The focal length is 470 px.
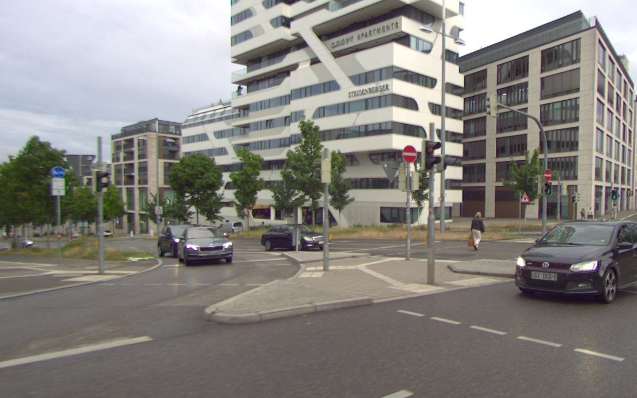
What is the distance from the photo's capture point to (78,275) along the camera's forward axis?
13.5 metres

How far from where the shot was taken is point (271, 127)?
242 feet

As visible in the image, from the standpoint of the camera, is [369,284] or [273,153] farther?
[273,153]

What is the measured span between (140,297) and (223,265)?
7744 mm

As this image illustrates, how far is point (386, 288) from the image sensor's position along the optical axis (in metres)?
8.96

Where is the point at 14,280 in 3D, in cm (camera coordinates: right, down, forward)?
(-740, 194, 1218)

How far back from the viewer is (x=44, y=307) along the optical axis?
8.10 m

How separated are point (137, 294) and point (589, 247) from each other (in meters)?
8.40

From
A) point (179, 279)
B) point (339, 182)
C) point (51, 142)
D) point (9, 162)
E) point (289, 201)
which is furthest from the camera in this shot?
point (289, 201)

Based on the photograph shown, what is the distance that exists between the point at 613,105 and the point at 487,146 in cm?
1745

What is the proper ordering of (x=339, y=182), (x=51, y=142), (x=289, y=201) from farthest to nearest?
1. (x=289, y=201)
2. (x=339, y=182)
3. (x=51, y=142)

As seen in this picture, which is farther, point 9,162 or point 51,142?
point 9,162

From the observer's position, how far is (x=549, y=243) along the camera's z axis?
853 centimetres

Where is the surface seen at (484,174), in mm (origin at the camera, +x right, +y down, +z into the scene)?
(25557, -3689, 70946)

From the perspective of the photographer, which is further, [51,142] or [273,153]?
[273,153]

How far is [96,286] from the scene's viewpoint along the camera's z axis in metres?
11.2

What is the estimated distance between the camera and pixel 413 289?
29.3ft

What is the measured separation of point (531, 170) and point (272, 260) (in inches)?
1368

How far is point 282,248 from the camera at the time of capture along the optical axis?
25.9 meters

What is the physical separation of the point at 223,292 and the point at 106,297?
2086 millimetres

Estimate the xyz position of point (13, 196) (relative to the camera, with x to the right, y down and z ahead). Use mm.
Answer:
(-28247, -196, 46589)

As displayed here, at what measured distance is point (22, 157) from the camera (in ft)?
120

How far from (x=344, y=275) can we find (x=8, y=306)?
648cm
